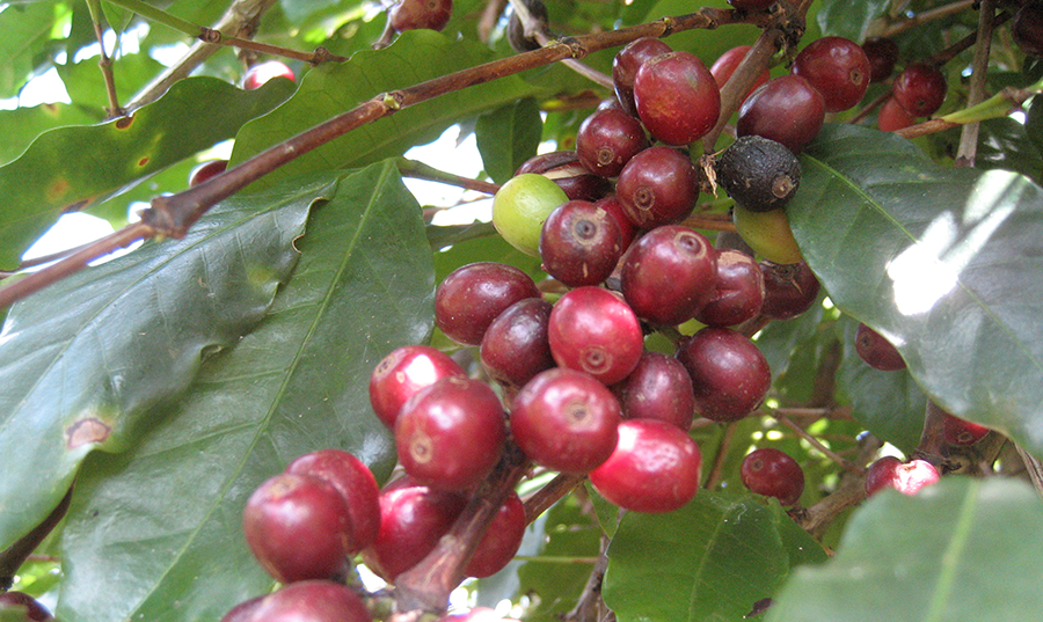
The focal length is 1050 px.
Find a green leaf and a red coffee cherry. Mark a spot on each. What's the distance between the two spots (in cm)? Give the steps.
Green leaf: pixel (371, 83), depth ≈ 23.0 cm
Red coffee cherry: pixel (650, 468), depth ≈ 13.4 cm
Offset in the image plane ≈ 8.5 cm
Depth offset = 23.0 - 13.4 = 9.6 cm
Distance = √(offset in the image plane² + depth offset²) = √(8.5² + 9.6²) = 12.8 cm
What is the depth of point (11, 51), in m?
0.322
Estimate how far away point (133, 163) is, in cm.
23.1
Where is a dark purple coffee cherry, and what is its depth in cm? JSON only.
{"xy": [566, 421], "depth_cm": 12.7}
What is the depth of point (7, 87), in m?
0.324
